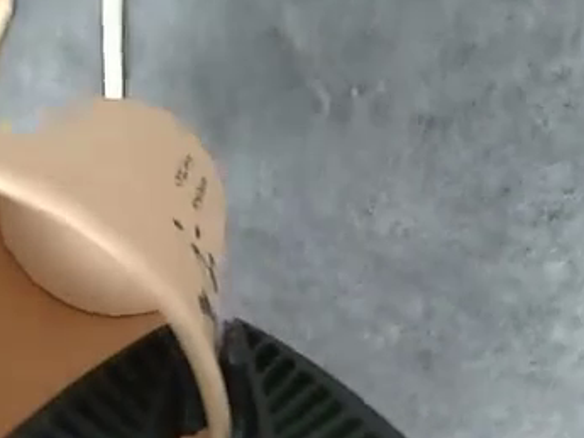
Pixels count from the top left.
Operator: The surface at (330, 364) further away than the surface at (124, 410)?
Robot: yes
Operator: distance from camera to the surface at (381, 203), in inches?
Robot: 10.8 inches
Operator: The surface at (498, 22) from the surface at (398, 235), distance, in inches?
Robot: 3.2 inches
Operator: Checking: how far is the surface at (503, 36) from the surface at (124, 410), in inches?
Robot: 8.3 inches
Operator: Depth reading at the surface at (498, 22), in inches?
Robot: 10.6 inches
